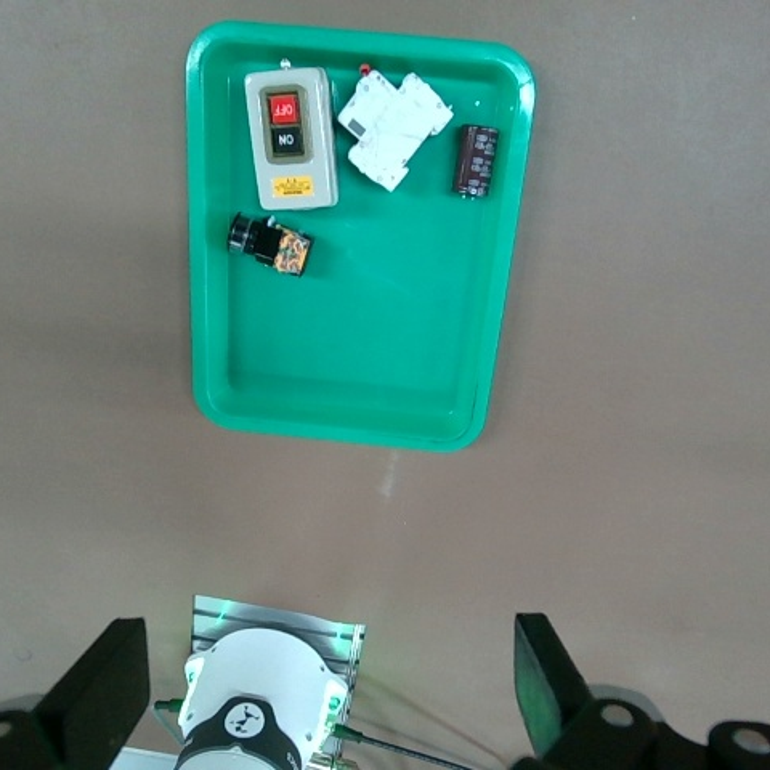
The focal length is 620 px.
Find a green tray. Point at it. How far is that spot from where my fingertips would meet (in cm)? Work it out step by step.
Where the fingertips would meet: at (334, 626), depth ≈ 16.4 cm
Green tray: at (371, 348), depth ≈ 56.7 cm
Forward = object depth − fingertip depth = 56.7 − 16.4 = 40.3 cm
Right of the fingertips ≈ 0.8 cm
Down from the fingertips ≈ -10.1 cm
Total distance = √(forward² + right² + down²) = √(40.3² + 0.8² + (-10.1)²) = 41.6 cm
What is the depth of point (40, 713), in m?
0.113
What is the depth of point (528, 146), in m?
0.476
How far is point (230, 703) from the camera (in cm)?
62.1
